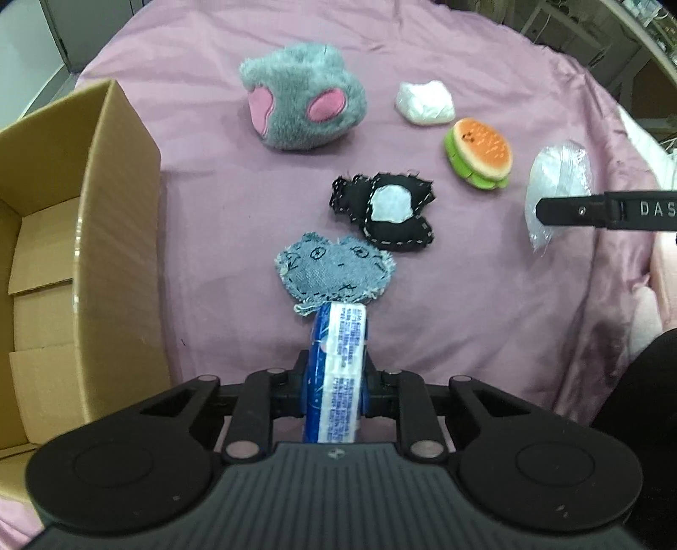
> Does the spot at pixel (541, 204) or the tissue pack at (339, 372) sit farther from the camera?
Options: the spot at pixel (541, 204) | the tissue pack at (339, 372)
the spot at pixel (541, 204)
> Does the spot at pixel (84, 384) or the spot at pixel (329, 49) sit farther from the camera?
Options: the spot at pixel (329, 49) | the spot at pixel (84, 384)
the spot at pixel (329, 49)
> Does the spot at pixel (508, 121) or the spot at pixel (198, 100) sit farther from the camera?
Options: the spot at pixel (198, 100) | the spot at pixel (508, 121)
the spot at pixel (508, 121)
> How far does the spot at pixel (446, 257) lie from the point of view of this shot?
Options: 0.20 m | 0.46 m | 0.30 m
0.20 m
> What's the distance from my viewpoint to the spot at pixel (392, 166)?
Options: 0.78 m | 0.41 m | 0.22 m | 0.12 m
0.22 m
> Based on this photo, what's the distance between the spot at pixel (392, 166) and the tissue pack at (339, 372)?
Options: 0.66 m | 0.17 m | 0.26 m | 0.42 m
0.17 m
